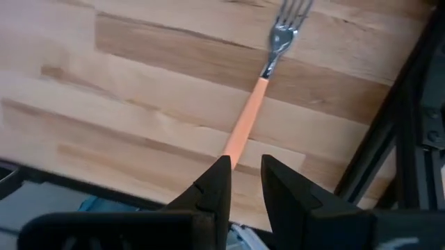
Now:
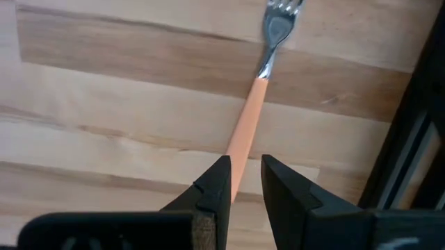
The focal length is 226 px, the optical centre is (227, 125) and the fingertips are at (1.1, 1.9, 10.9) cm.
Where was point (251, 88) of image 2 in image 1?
[255, 85]
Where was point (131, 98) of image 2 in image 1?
[165, 83]
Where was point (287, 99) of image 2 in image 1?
[283, 97]
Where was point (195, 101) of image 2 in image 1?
[211, 90]
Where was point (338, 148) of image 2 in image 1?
[322, 140]
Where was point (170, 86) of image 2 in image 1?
[194, 77]
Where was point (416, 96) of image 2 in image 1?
[390, 106]
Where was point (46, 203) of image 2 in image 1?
[101, 153]
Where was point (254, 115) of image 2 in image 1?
[255, 107]
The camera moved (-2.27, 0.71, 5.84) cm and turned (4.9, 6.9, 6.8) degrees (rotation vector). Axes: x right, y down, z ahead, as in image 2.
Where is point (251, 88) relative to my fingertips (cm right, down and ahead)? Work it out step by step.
In image 1: (255, 85)
Lens distortion: small
Corrected for the turn = (255, 85) rotated by (-4.9, -6.9, -6.8) degrees = (224, 103)
Shift in x = 224 - 251 = -27 px
Pixels from centre = 224 - 227 = -3 px
Depth = (focal length * move right - pixels from centre * move ahead) / shift = (226 * (-2.27) - (-3) * 5.84) / (-27) = (-513.02 - (-17.52)) / (-27) = -495.5 / (-27) = 18.4 cm
Right of the camera = (x - centre x) * depth / focal length = (251 - 227) * 18.4 / 226 = 2.0 cm
Down from the camera = (y - centre y) * depth / focal length = (88 - 125) * 18.4 / 226 = -3.0 cm
From the fingertips = (right, down, depth) - fingertips = (2.0, -3.0, 18.4) - (1.1, 1.9, 10.9) = (0.9, -4.9, 7.5) cm
If I closed now, would that point be between the fingertips? no
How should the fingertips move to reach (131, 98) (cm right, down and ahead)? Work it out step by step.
In image 1: (165, 83)
Lens distortion: small, but the point shifts too little to triangulate reliably
Depth by eye ≈ 18.6 cm
Right of the camera = (x - centre x) * depth / focal length = (131 - 227) * 18.6 / 226 = -7.9 cm
Down from the camera = (y - centre y) * depth / focal length = (98 - 125) * 18.6 / 226 = -2.2 cm
From the fingertips = (right, down, depth) - fingertips = (-7.9, -2.2, 18.6) - (1.1, 1.9, 10.9) = (-9.0, -4.1, 7.7) cm
If I closed now, would that point be between the fingertips? no
